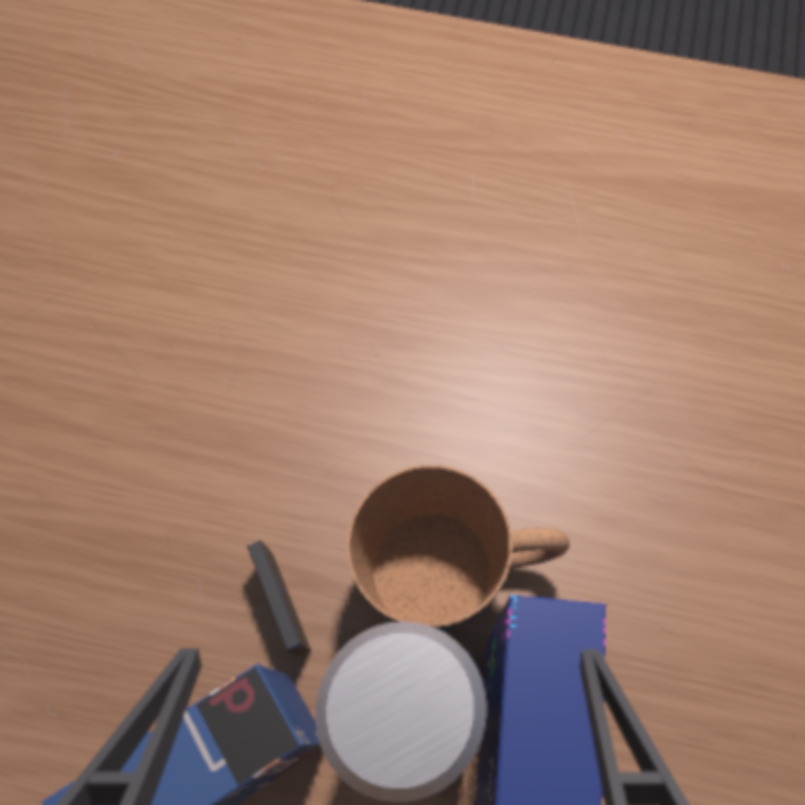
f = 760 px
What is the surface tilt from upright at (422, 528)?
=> 89°
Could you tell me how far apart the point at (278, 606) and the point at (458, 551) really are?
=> 9.2 cm
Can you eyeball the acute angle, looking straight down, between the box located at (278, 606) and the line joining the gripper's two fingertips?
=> 65°
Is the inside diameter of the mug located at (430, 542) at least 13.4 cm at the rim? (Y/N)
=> N
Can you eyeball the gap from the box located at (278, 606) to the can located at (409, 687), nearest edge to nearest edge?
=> 3.2 cm
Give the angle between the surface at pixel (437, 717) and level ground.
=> 0°
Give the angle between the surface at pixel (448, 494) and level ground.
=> 84°
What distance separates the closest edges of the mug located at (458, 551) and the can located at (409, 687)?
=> 0.8 cm
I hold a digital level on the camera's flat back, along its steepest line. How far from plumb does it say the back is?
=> 66°
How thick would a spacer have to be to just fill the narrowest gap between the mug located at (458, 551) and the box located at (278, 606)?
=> 3.5 cm
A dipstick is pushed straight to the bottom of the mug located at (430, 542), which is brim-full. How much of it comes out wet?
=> 5.9 cm
